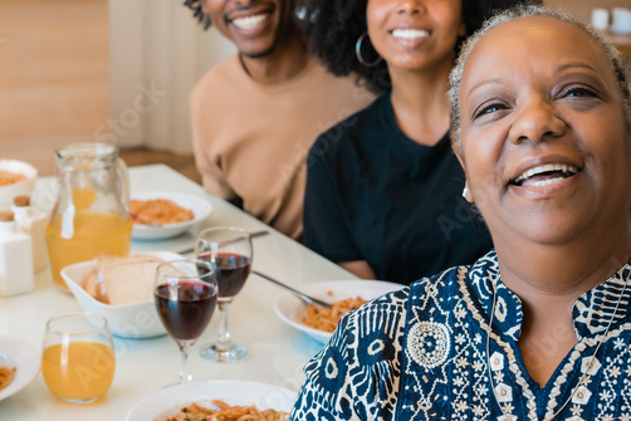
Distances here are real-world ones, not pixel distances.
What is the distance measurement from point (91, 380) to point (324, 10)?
1.36 metres

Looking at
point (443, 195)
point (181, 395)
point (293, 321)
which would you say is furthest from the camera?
point (443, 195)

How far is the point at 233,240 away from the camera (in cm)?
157

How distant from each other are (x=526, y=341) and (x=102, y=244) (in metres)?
0.89

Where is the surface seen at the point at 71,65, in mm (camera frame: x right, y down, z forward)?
(-1165, -689, 4707)

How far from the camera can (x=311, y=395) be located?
109cm

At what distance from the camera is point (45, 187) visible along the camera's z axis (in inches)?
94.4

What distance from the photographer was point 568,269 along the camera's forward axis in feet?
3.54

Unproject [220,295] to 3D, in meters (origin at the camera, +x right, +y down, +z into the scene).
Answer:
(-0.14, 0.13, 1.54)

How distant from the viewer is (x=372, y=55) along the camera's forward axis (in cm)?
241

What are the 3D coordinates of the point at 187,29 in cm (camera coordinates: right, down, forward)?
(-72, -103, 567)

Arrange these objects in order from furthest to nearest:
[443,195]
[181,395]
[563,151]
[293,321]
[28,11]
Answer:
[28,11], [443,195], [293,321], [181,395], [563,151]

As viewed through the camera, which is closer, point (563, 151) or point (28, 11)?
point (563, 151)

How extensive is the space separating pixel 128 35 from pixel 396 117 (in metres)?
3.80

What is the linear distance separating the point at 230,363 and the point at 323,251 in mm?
637

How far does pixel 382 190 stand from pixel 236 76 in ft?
2.31

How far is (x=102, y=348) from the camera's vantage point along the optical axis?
1330 millimetres

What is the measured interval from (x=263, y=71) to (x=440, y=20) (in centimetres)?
62

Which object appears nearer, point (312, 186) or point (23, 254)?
point (23, 254)

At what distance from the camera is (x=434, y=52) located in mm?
2084

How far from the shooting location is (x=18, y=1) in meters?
4.50

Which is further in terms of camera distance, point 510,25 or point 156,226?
point 156,226

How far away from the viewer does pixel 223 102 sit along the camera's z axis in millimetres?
2618
